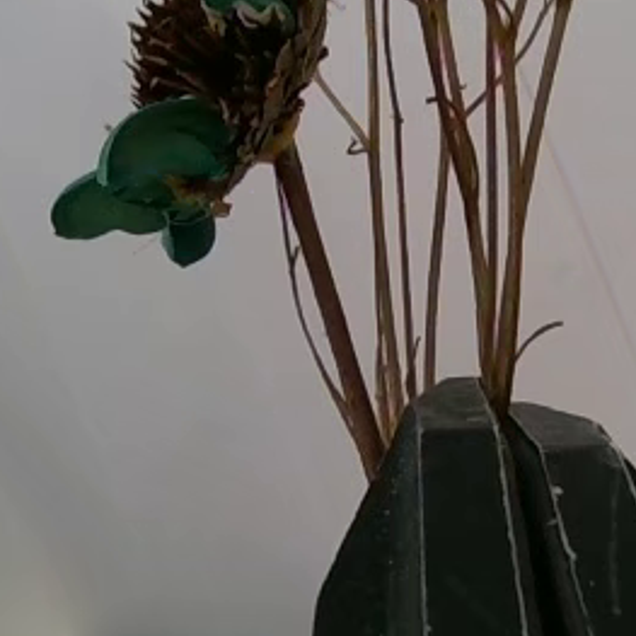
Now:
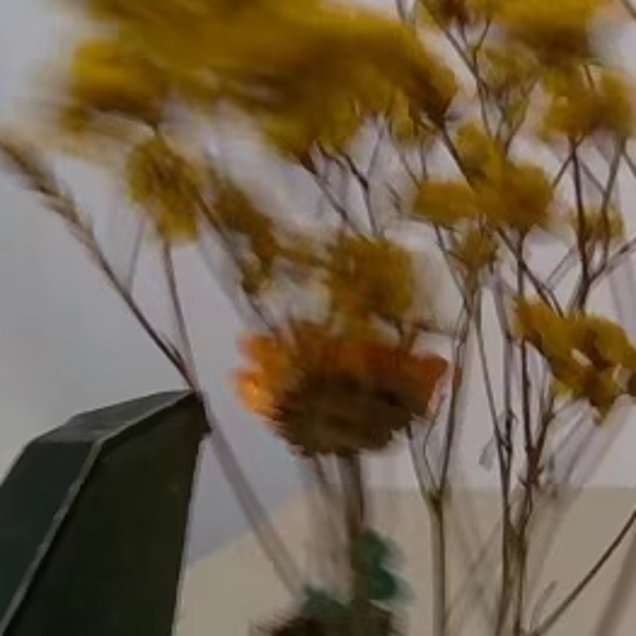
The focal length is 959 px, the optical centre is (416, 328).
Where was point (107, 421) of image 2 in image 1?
on the gripper
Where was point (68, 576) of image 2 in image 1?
on the gripper
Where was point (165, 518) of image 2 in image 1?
on the gripper
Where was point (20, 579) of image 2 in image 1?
on the gripper
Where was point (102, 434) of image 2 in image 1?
on the gripper
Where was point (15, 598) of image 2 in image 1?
on the gripper
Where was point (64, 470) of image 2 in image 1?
on the gripper
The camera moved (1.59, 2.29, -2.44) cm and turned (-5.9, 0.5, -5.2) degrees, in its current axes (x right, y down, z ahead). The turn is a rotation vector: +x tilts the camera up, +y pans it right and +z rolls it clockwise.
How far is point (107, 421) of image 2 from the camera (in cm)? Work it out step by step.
In image 1: it moves with the camera, so can't triangulate
Depth by eye: about 8.5 cm
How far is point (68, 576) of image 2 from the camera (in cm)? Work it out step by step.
In image 1: it moves with the camera, so can't triangulate
Depth by eye: about 6.9 cm
